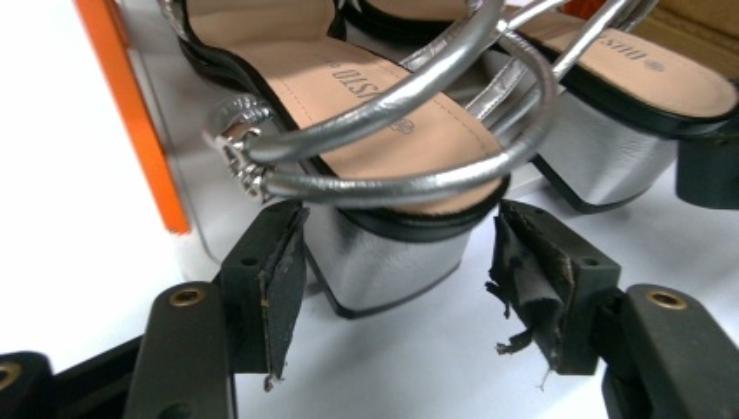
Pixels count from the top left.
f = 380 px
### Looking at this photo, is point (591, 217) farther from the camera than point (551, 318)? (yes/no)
Yes.

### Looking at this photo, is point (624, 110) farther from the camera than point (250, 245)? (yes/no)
Yes.

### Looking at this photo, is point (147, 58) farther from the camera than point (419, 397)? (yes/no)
Yes.

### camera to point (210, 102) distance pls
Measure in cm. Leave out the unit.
17

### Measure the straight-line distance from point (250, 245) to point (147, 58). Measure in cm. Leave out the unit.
15

